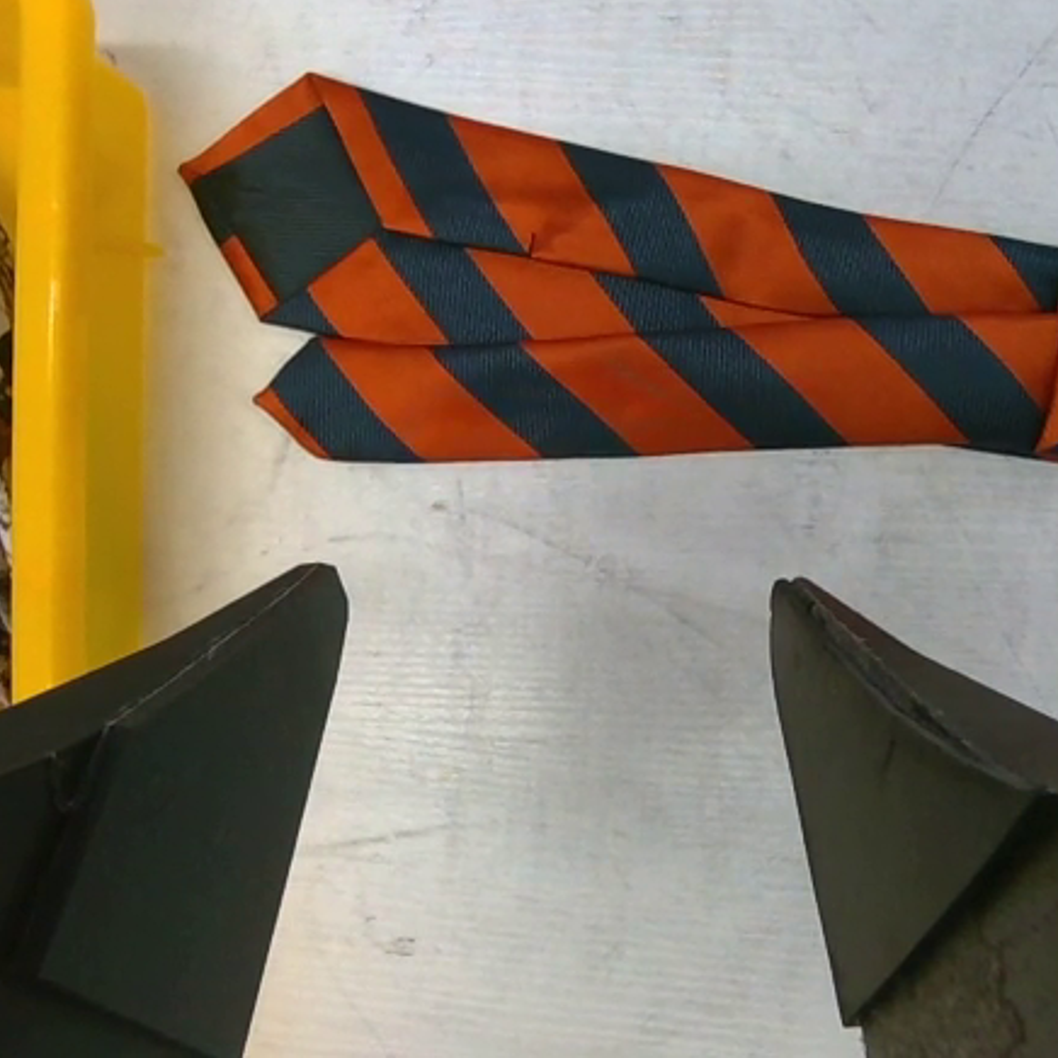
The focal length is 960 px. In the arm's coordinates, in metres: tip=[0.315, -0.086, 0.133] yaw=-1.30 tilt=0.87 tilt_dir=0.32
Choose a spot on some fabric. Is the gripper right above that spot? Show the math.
Fabric: pixel (510, 294)
Spot straight below the gripper: (598, 539)
Error right in the image ≈ -0.025 m
Error up in the image ≈ 0.067 m
Image right, in the arm's axes = (cos(yaw), sin(yaw)) = (cos(-1.30), sin(-1.30)) = (0.267, -0.964)
Image up, in the arm's axes = (-sin(yaw), cos(yaw)) = (0.964, 0.267)
Move = error right × image right + error up × image up = -0.025 × (0.267, -0.964) + 0.067 × (0.964, 0.267) = (0.058, 0.042) m
Target = tip + move = (0.315, -0.086) + (0.058, 0.042) = (0.373, -0.044) m
Length of the move = √(0.058² + 0.042²) = 0.072 m
Lined up (within 0.02 m)? 0.072 ≥ 0.02, so no
